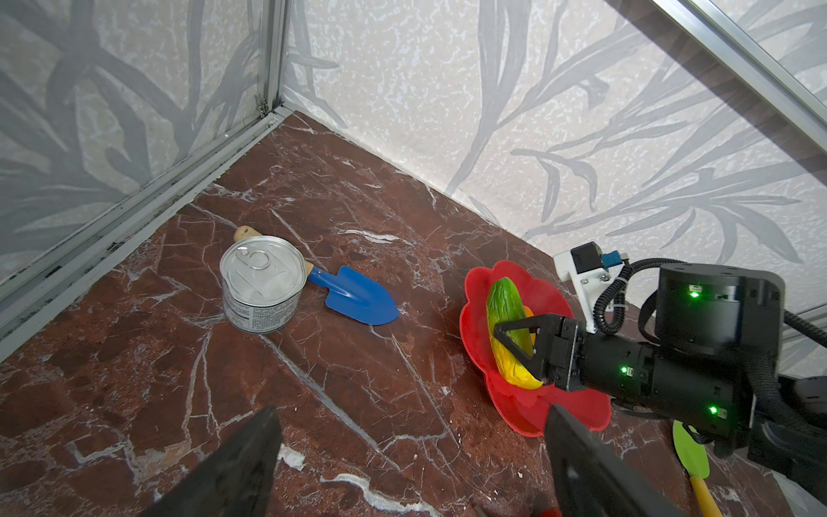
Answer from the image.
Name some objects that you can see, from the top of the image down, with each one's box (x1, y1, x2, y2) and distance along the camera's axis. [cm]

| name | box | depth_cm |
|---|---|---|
| blue toy shovel | [234, 226, 398, 325] | 37.0 |
| silver tin can | [220, 236, 307, 333] | 28.0 |

